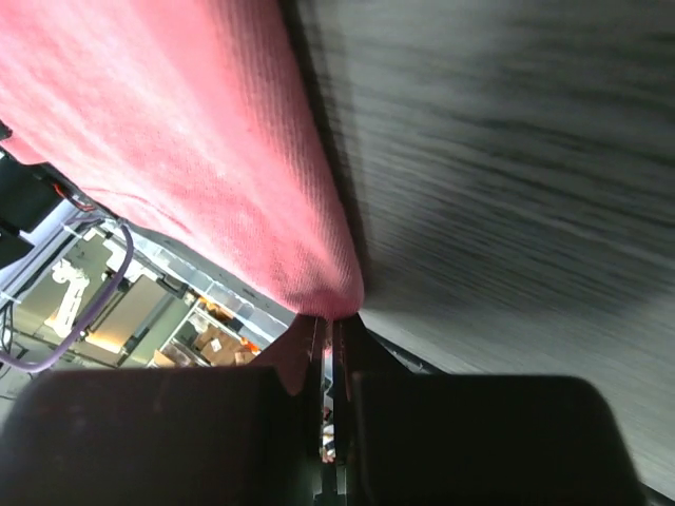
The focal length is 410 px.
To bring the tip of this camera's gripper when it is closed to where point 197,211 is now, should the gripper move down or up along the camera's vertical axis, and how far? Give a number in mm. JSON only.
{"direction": "up", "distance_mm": 30}

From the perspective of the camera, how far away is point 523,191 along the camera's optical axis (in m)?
0.049

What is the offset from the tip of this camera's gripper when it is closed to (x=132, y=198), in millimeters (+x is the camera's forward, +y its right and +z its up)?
(15, -80, 40)

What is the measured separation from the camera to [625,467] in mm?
29

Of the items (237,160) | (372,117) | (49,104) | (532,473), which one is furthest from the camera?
(49,104)

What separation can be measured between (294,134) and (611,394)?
8.1 centimetres

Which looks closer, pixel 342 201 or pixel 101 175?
pixel 342 201

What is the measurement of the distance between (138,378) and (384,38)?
39mm

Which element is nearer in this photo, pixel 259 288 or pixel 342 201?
pixel 342 201

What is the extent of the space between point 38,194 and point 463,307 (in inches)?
17.40

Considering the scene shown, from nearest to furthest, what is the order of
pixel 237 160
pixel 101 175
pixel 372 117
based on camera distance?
pixel 372 117
pixel 237 160
pixel 101 175

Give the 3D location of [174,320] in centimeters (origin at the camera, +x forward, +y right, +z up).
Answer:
(345.1, -138.1, -57.4)

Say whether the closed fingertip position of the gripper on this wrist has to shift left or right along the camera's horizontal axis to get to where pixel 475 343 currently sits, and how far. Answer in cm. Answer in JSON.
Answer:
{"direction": "right", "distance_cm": 3.8}

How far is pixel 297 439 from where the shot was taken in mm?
54

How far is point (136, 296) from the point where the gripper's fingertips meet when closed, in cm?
357.4

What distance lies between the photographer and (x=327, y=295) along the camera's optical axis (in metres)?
0.110

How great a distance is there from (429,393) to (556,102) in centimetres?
2.8

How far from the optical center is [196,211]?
0.120 meters

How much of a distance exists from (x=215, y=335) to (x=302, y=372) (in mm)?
3381

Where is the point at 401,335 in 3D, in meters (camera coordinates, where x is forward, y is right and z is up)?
(0.151, 0.023, -0.030)

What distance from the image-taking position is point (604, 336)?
0.066 meters

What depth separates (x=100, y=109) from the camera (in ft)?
0.341

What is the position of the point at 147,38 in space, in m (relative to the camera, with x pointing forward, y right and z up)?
(0.060, -0.028, 0.031)

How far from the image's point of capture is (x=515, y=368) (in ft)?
0.348

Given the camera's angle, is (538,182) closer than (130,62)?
Yes

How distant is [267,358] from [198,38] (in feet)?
0.193

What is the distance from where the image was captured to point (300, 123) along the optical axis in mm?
61
